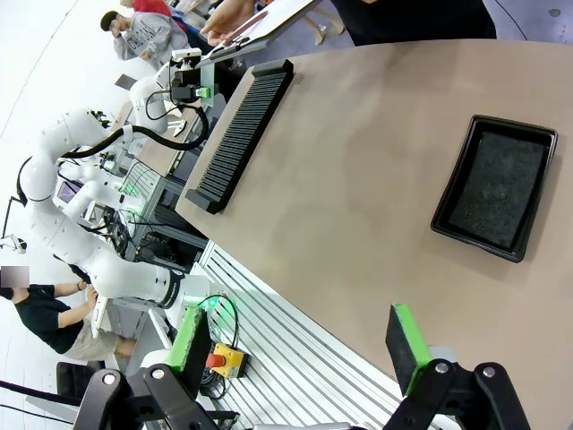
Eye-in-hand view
Give me the depth of pixel <536, 30>. Give it in centimetres. Digits only. Answer: 108.1
What's the z-distance of pixel <503, 268> from the camera in centimetres? Digits only. Answer: 34.2
Can you tell me whether pixel <74, 81> or pixel <117, 271> is closer to the camera? Answer: pixel <117, 271>
is pixel <169, 407> closer than 3 cm to the camera Answer: no
Need the farther of pixel <475, 51> and pixel <215, 181> from the camera. Answer: pixel <215, 181>
How far is pixel <503, 268> located from pixel <74, 81> in centimetres? Digits only. Answer: 463.5
